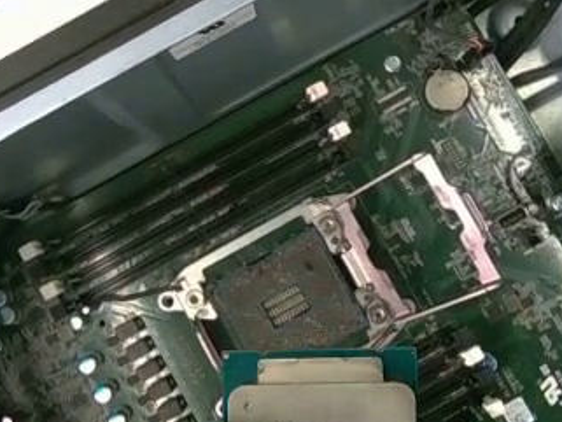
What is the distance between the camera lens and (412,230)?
1.060 ft

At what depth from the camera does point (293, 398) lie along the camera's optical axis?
0.523ft

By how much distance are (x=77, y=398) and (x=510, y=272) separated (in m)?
0.208

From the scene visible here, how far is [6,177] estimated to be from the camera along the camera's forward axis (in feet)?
0.850

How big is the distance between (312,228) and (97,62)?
16.2cm

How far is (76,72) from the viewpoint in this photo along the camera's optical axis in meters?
0.177

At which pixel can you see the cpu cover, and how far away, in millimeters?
(463, 216), 275 millimeters

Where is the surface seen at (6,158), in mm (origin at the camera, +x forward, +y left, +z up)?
(235, 93, 18)

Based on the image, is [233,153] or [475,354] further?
[233,153]

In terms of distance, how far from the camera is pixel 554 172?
32.0 cm

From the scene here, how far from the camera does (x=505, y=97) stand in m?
0.325

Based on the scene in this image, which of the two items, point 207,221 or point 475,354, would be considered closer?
point 475,354

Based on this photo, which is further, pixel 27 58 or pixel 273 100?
pixel 273 100

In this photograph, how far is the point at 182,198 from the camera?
0.325m

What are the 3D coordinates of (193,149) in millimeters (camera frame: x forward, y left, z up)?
(325, 41, 29)

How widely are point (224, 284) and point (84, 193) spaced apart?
0.079 m

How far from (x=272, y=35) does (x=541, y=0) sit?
158mm

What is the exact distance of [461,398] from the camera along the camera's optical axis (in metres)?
0.312
